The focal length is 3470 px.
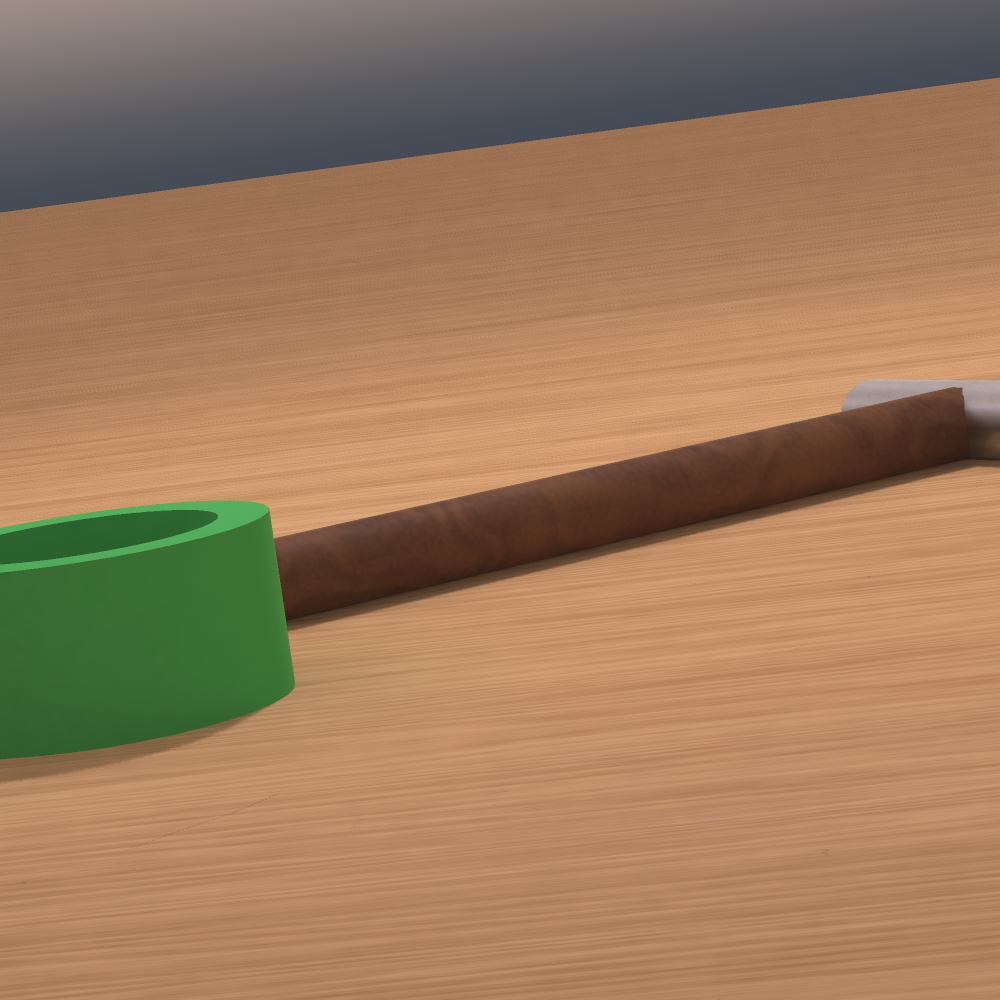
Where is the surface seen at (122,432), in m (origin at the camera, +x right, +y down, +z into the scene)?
(-0.184, -0.033, 1.689)

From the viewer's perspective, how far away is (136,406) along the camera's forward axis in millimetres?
1816

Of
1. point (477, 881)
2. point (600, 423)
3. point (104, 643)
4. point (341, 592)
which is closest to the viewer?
point (477, 881)

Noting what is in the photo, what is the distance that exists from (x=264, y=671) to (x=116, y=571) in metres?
0.054

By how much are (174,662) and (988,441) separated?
0.374m

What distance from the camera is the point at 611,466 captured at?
109.9 cm

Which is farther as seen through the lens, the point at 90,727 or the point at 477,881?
the point at 90,727

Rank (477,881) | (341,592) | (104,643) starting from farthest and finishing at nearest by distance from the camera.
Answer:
(341,592) → (104,643) → (477,881)

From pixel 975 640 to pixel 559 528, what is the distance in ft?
0.783

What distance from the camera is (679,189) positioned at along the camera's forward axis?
10.707ft

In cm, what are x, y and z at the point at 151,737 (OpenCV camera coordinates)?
(-8.9, 6.1, 88.4)

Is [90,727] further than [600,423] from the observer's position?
No

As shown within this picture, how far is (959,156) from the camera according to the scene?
3.154 metres

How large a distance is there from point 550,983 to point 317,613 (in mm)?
444

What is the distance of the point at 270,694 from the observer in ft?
2.985

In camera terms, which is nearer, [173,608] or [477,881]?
[477,881]

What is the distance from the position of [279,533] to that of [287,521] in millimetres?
30

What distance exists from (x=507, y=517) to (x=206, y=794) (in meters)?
0.278

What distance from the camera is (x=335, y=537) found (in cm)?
104.0

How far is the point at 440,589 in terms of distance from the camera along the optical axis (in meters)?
1.063

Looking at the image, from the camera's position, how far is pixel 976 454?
3.845 feet

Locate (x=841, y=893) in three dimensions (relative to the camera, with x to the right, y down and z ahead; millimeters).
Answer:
(63, 73, 639)

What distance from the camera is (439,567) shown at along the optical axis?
3.464 feet
